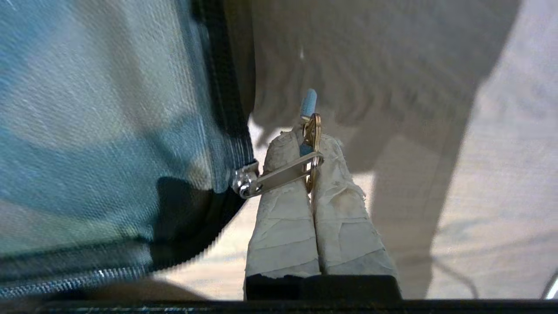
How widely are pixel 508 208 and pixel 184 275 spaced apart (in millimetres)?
425

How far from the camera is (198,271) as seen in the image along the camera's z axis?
37.4cm

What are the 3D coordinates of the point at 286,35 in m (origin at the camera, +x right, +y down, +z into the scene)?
(0.006, -0.102, 0.235)

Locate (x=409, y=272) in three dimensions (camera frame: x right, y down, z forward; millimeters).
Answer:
(185, 163, 400)

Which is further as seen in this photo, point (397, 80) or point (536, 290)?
point (536, 290)

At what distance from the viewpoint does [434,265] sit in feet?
1.300

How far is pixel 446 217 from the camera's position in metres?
0.350

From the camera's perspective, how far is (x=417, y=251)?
37.9 cm

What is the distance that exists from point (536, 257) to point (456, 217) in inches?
6.64

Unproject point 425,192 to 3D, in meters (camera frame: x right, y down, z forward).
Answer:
(0.170, 0.040, 0.328)

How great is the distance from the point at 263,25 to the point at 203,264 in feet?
0.975

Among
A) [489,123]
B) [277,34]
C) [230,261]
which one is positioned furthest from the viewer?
[230,261]

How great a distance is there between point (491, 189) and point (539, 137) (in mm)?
73

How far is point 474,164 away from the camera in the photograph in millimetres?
312

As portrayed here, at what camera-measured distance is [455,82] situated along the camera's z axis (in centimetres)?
26.2

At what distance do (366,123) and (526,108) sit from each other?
16.2 centimetres

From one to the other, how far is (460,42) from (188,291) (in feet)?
1.421

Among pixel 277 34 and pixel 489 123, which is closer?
pixel 277 34

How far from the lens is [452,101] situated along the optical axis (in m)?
0.272

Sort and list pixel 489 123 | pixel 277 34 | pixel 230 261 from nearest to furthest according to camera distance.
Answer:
pixel 277 34
pixel 489 123
pixel 230 261

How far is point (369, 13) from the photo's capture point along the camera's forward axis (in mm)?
228

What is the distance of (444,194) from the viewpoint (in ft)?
1.084

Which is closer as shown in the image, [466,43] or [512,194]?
[466,43]
